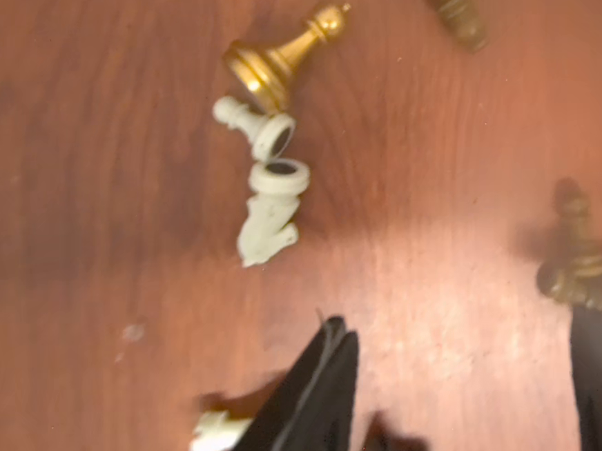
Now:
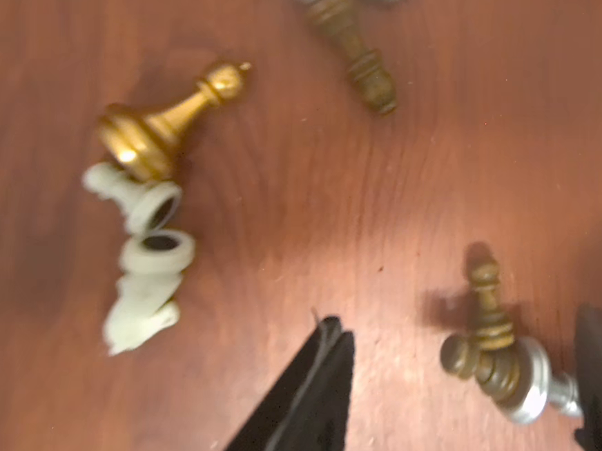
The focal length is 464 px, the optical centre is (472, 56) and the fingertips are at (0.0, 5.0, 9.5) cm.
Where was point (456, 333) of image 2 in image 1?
[550, 261]
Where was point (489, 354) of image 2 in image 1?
[584, 281]
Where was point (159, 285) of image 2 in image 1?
[282, 206]
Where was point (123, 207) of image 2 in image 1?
[248, 136]
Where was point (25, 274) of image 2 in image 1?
[169, 194]
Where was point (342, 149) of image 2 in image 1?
[436, 86]
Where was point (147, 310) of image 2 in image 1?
[272, 228]
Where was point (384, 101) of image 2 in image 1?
[475, 40]
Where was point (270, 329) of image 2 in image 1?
[377, 253]
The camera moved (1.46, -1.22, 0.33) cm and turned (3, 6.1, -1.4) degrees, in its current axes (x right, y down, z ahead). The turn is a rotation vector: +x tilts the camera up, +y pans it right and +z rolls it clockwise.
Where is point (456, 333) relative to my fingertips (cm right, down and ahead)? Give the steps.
In image 1: (550, 261)
Lens distortion: small, but non-square pixels can throw off triangulation
Estimated depth ≈ 17.1 cm
Right of the camera ≈ -0.6 cm
Down from the camera ≈ 9.6 cm
Offset = (right, down, depth) − fingertips = (-0.6, 9.6, 17.1) − (0.0, 5.0, 9.5) = (-0.6, 4.6, 7.6) cm
Between the fingers? no
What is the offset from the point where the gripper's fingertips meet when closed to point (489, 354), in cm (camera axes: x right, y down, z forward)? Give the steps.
In image 1: (584, 281)
Lens distortion: small, but non-square pixels can throw off triangulation
Estimated depth ≈ 16.1 cm
Right of the camera ≈ 0.6 cm
Down from the camera ≈ 9.7 cm
Offset = (right, down, depth) − fingertips = (0.6, 9.7, 16.1) − (0.0, 5.0, 9.5) = (0.6, 4.7, 6.6) cm
Between the fingers? no
